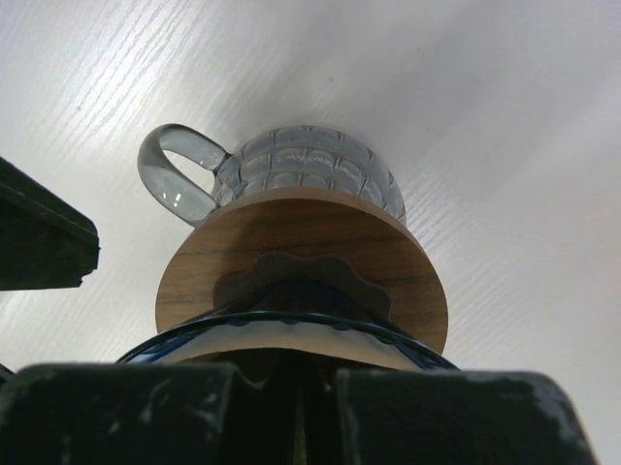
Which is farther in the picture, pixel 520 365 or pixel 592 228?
pixel 520 365

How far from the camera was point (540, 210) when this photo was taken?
21.6 centimetres

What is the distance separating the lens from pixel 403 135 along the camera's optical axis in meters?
0.208

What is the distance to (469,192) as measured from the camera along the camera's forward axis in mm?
216

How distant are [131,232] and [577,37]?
271 mm

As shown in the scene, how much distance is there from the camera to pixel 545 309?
0.236 meters

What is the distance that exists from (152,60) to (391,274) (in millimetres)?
177

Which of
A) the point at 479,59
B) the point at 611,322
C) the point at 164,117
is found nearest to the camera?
the point at 479,59

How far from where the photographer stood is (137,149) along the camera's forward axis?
0.223 m

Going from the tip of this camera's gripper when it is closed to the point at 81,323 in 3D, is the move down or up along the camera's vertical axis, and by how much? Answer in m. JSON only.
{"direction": "down", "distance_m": 0.043}

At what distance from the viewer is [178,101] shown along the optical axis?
0.212 m

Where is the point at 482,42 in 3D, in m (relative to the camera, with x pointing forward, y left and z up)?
(0.189, -0.087, 0.098)

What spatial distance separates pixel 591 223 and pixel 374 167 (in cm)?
13.1

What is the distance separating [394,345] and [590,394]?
0.257 meters

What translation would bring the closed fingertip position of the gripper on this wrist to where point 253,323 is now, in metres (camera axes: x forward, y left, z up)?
(-0.067, 0.008, 0.001)

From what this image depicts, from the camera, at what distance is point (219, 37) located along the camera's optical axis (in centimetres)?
19.9

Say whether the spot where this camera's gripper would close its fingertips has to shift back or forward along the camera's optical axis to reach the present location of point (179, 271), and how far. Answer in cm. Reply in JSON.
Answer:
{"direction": "back", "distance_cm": 2.7}

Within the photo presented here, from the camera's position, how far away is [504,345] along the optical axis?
0.812ft

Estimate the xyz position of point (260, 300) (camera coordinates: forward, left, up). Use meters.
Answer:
(0.102, 0.013, -0.018)

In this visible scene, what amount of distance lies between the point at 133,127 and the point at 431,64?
0.169 meters

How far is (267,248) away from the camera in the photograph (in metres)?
0.118

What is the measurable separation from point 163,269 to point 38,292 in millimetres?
97

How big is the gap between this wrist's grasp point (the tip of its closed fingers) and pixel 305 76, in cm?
11.8

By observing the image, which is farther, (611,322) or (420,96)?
(611,322)

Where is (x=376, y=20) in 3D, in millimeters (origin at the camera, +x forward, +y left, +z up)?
(190, -34, 109)

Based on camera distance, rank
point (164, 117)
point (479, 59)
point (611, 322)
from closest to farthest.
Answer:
point (479, 59), point (164, 117), point (611, 322)
